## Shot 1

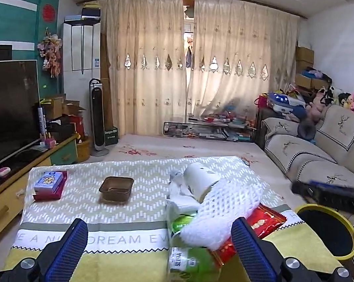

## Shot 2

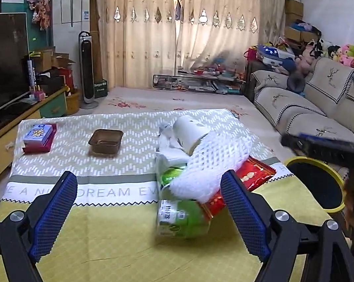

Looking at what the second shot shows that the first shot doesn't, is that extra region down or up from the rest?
Down.
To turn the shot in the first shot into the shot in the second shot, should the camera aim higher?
No.
